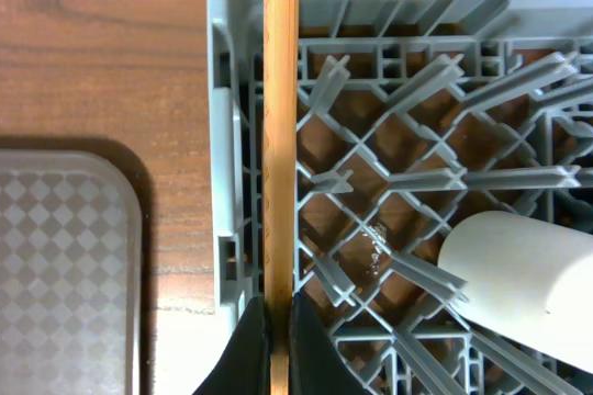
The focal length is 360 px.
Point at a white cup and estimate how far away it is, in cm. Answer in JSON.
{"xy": [538, 286], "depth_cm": 15.8}
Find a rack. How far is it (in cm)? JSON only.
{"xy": [222, 143], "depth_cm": 15.9}
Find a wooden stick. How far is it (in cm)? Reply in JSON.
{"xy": [280, 131], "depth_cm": 8.2}
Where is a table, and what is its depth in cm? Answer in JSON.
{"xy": [56, 66], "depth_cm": 25.9}
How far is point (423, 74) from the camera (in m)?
0.187
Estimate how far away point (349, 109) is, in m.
0.257
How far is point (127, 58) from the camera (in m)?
0.259
